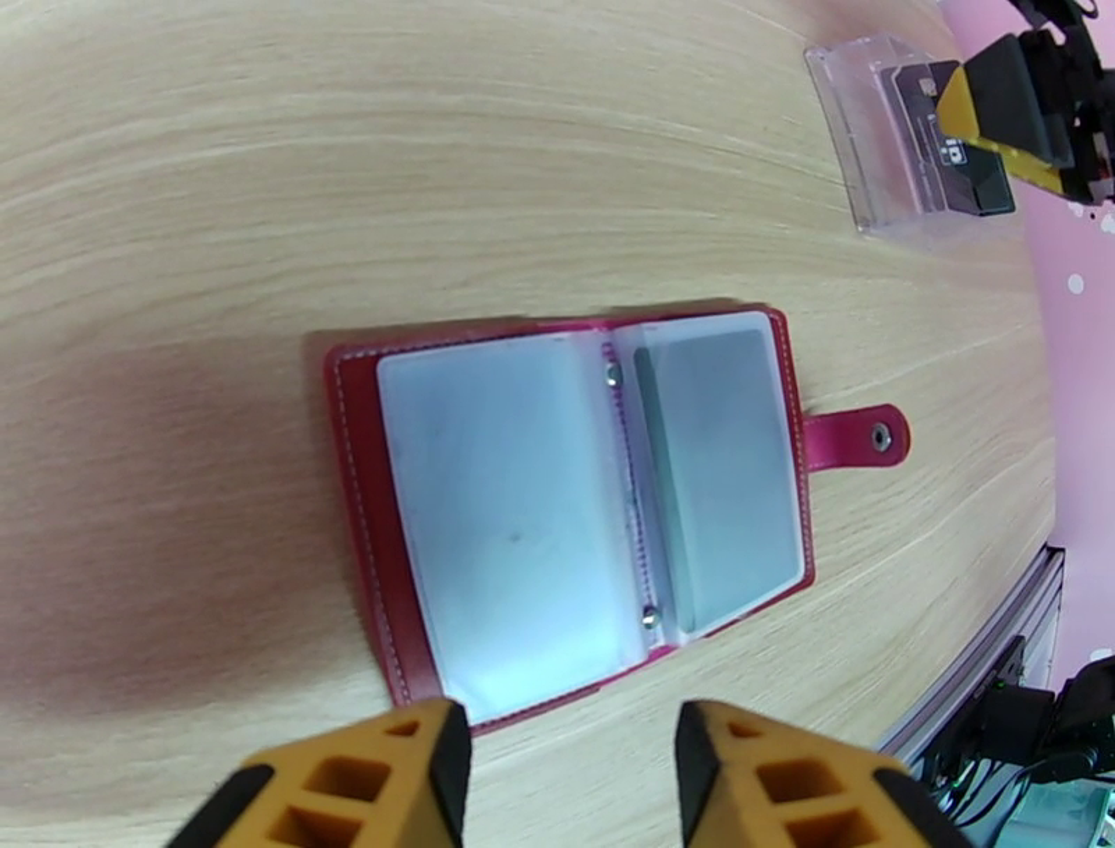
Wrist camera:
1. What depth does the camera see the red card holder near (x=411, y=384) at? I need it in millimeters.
roughly 133 mm
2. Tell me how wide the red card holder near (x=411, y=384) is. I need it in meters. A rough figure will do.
roughly 0.10 m
